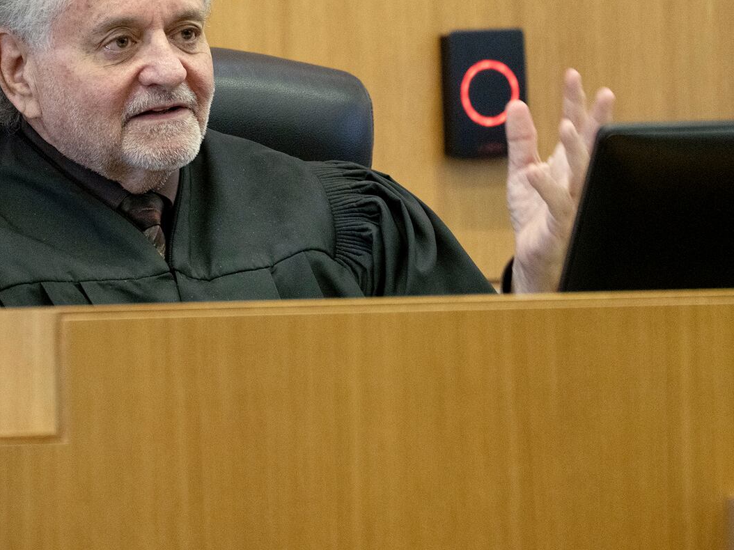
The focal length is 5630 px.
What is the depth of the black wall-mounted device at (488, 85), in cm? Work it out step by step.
Edges: (482, 30), (486, 157)
True size ≈ 13.1 cm
Apparent size = √((486 - 482)² + (157 - 30)²) = 127 px
Depth = focal length · true size / apparent size = 5630 · 13.1 / 127 = 580.7 cm
